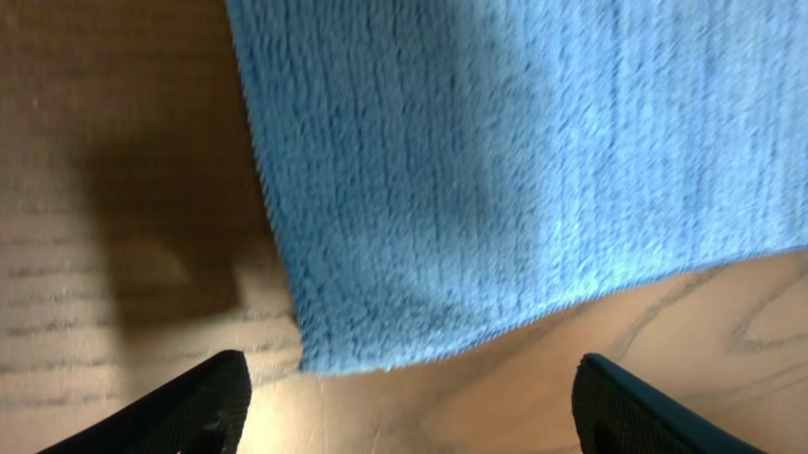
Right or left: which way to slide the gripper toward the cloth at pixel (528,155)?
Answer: Right
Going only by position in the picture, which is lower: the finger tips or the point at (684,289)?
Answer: The finger tips
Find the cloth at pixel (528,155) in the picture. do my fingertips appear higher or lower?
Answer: Lower
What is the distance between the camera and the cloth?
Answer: 137 mm
